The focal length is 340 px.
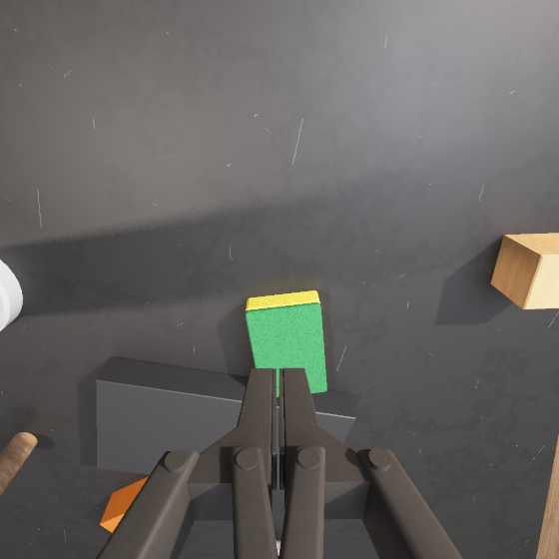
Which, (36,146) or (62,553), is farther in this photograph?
(62,553)

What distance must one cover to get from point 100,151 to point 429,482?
52.6cm

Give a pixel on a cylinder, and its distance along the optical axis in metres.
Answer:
[15, 457], 0.365 metres

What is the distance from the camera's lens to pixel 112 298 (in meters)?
0.316

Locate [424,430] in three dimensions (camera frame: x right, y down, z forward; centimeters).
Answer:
(17.1, 17.8, 40.5)

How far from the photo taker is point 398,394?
378 millimetres

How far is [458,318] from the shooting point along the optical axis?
1.101ft

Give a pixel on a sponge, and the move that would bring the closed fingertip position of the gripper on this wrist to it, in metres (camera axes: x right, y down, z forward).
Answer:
(288, 334), offset (0.009, 0.017, 0.200)

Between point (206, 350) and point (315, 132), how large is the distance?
0.225m

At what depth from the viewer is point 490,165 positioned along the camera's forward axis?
0.271m

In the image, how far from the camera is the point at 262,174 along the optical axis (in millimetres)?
270

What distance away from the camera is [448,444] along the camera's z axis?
1.369ft

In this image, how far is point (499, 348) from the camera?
1.159 ft

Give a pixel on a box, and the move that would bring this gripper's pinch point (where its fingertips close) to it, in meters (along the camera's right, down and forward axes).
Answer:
(181, 412), offset (-0.095, 0.098, 0.231)

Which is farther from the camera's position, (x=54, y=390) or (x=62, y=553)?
(x=62, y=553)

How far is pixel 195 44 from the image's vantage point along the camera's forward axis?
231 millimetres

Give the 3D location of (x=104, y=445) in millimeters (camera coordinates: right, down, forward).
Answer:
(-180, 171, 354)

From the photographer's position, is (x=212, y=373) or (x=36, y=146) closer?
(x=36, y=146)

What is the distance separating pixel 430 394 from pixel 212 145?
337 millimetres

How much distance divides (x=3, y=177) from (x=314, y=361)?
29.6cm

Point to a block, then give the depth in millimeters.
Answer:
(529, 270), 268 millimeters
